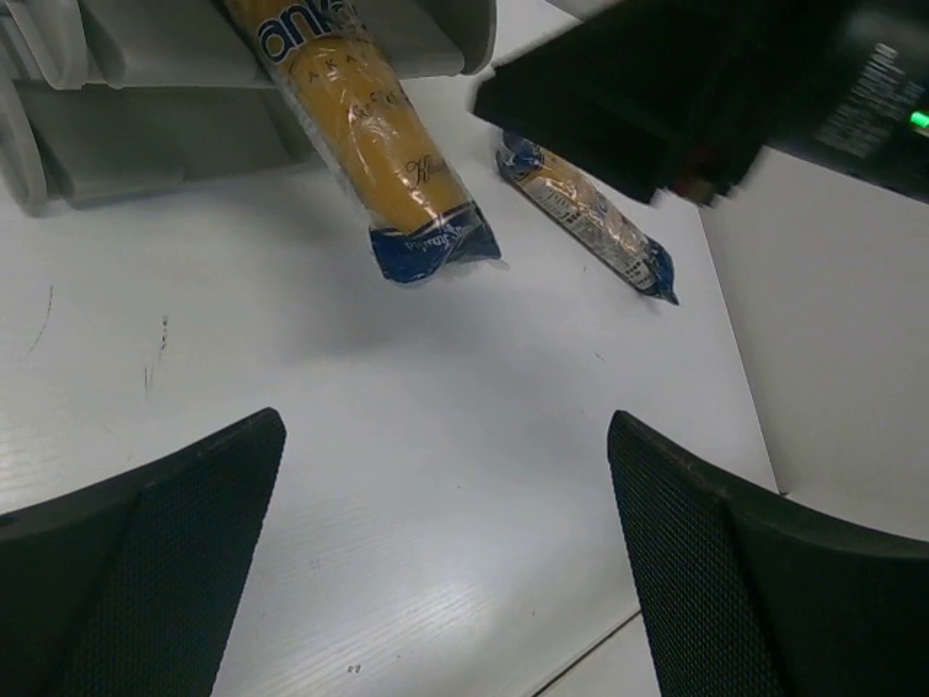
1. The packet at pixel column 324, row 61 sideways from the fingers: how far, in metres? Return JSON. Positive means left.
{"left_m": 0.056}
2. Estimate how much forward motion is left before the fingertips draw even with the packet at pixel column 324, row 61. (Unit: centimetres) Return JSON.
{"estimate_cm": 16.9}
